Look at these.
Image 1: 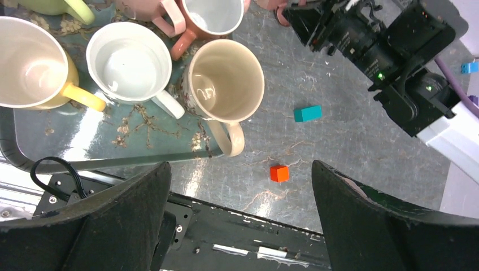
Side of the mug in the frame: left.
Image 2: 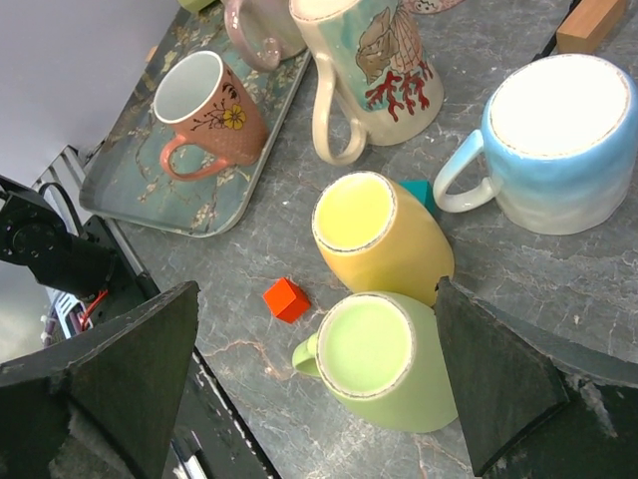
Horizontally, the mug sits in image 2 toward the right.
